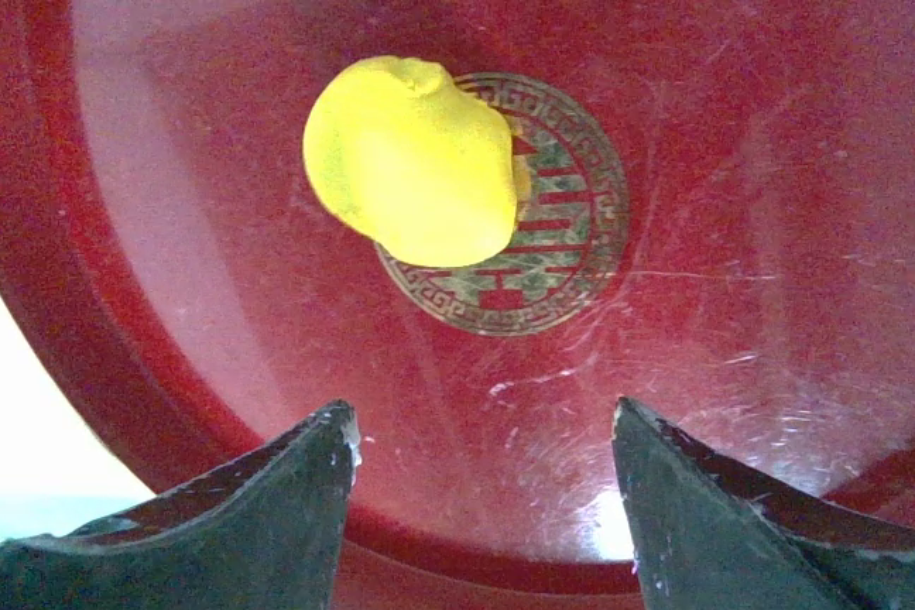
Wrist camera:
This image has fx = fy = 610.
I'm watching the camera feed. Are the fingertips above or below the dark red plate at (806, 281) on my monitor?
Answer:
Below
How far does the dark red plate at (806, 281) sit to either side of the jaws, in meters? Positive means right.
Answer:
0.080
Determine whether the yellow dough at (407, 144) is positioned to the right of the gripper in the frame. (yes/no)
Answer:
No
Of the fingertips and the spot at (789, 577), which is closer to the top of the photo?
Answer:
The fingertips
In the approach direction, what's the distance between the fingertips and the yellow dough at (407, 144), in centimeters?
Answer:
3.8
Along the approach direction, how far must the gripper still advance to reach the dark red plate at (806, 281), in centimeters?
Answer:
2.5
